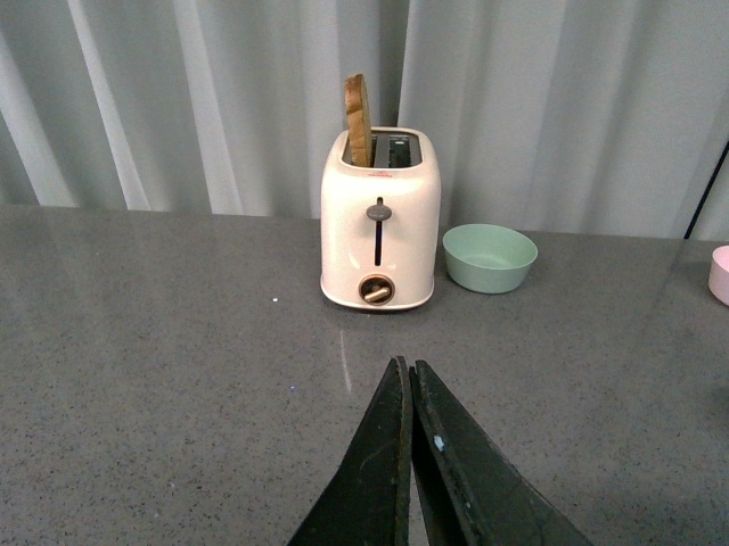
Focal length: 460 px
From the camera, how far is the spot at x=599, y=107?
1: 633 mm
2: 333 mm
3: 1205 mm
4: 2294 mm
1
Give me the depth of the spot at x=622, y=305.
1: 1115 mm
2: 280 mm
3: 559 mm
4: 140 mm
3
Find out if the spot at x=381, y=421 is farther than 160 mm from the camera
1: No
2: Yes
1
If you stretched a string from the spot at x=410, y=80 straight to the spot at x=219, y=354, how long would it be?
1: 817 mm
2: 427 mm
2
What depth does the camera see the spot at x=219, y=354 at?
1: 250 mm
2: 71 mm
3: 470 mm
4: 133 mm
3
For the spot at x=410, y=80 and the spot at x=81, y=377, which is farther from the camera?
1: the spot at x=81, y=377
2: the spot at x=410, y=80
2
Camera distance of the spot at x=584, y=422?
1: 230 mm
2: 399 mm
2
